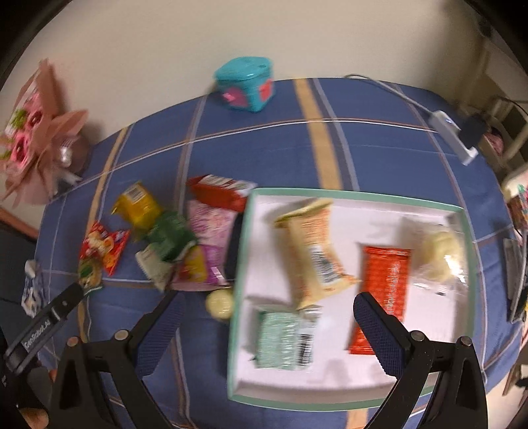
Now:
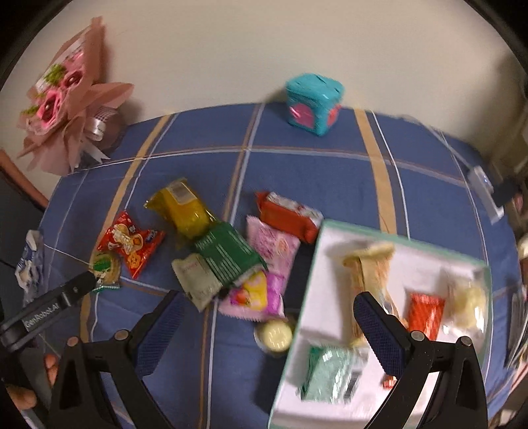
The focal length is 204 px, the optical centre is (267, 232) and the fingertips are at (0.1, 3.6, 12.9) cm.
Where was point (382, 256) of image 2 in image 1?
[319, 213]
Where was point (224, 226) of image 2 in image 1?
[166, 214]
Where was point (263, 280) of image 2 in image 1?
[200, 253]
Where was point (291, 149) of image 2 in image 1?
[228, 132]
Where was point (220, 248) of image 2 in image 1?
[162, 233]
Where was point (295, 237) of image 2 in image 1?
[229, 209]
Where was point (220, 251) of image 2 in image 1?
[162, 236]
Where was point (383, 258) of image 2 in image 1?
[322, 215]
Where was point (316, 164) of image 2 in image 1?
[252, 140]
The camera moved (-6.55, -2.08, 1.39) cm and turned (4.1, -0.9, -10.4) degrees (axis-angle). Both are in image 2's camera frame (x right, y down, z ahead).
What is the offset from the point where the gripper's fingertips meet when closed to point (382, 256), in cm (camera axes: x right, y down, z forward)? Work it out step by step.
Match in image 1: (319, 213)
Lens distortion: too large to triangulate
Estimated depth ~ 18.1 cm
Right of the camera ~ 11.6 cm
Down from the camera ~ 2.4 cm
Offset = (right, down, depth) - fingertips = (11.6, 2.4, 18.1) - (0.1, 3.6, 12.9) = (11.5, -1.2, 5.2) cm
Between the fingers? no
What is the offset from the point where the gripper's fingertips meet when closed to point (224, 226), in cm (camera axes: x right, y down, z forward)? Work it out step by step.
Match in image 1: (166, 214)
Lens distortion: too large to triangulate
Estimated depth ~ 20.5 cm
Right of the camera = (x - centre x) * depth / focal length = (224 - 267) * 20.5 / 204 = -4.3 cm
Down from the camera = (y - centre y) * depth / focal length = (226 - 232) * 20.5 / 204 = -0.6 cm
Offset = (right, down, depth) - fingertips = (-4.3, -0.6, 20.5) - (0.1, 3.6, 12.9) = (-4.4, -4.2, 7.6) cm
Between the fingers? no
